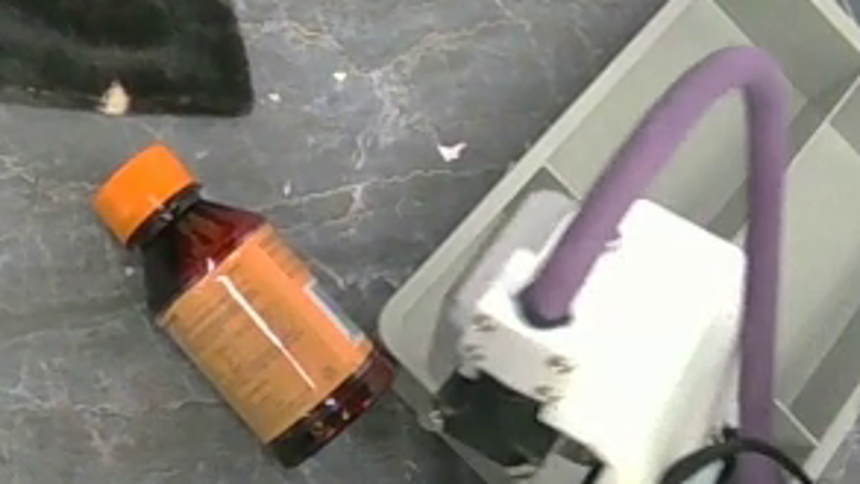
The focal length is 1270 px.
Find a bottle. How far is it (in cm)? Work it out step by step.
Pixel: (245, 315)
Opposite edges: (120, 167), (346, 426)
Size in pixels = sqrt((346 - 120)**2 + (426 - 167)**2) = 344 px
Real size ~ 9.8 cm
Depth = focal length * real size / size in pixels = 1270 * 9.8 / 344 = 36.2 cm
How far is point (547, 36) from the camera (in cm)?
46.6
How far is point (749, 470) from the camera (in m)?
0.264
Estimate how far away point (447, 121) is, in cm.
44.3
